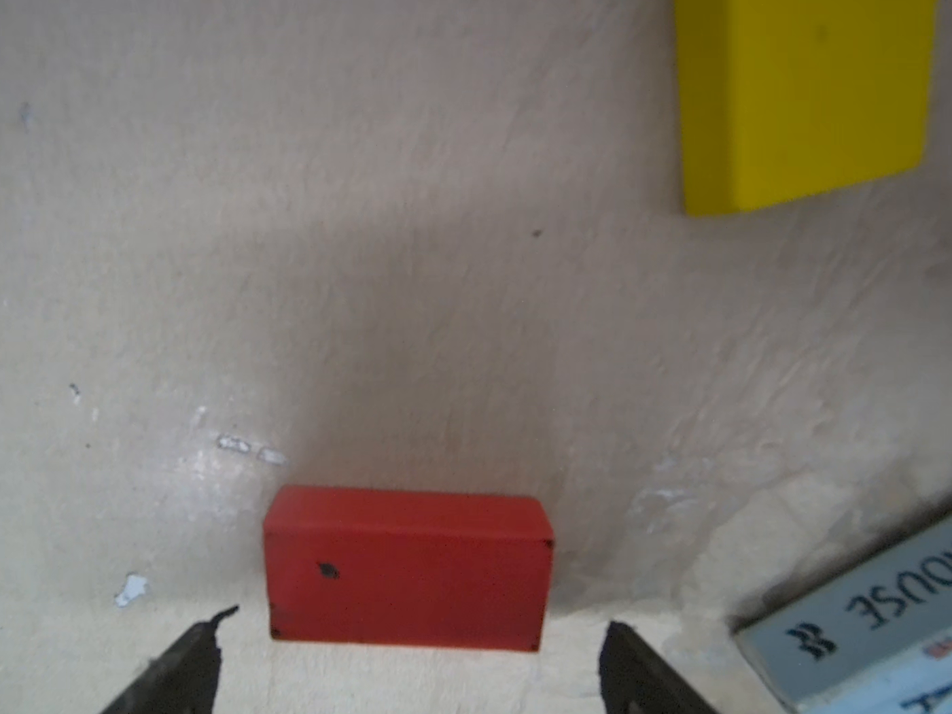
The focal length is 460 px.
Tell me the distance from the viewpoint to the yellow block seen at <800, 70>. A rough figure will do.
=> 7 centimetres
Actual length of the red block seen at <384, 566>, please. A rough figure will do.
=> 6 centimetres
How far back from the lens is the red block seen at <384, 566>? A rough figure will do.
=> 10 centimetres
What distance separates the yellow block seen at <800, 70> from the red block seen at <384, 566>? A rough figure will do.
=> 11 centimetres
